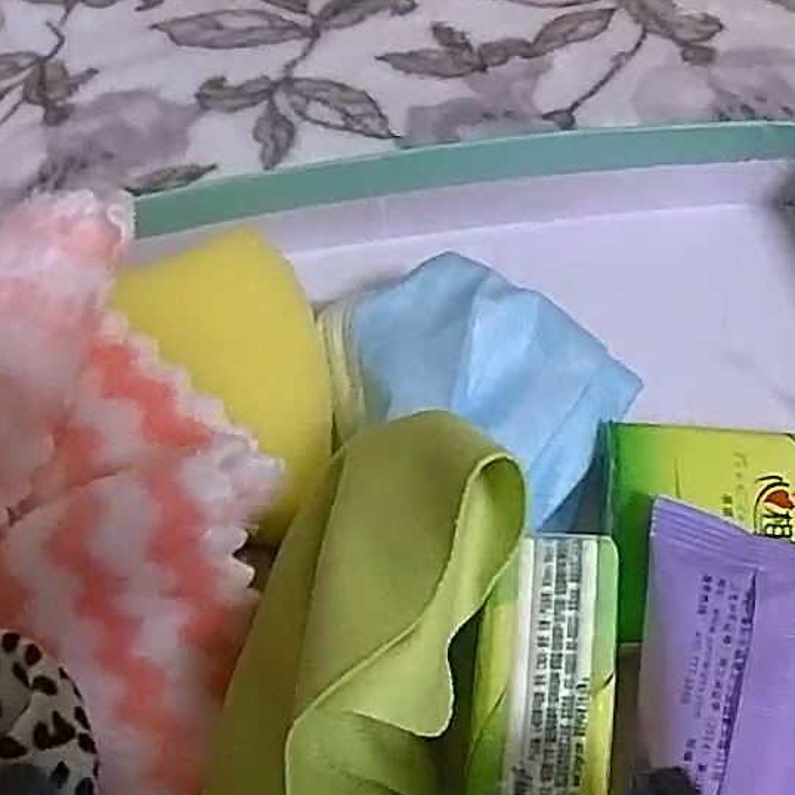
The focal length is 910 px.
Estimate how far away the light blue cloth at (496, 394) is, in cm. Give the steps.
True size: about 6.6 cm
Endpoints: (327, 310), (597, 445)
Size in the image = sqrt((597 - 327)^2 + (445 - 310)^2) = 302 px
Distance from the camera = focal length * true size / size in the image = 910 * 6.6 / 302 = 19.9 cm
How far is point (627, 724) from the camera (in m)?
0.154
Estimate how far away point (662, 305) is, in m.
0.214
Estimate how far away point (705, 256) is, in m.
0.218
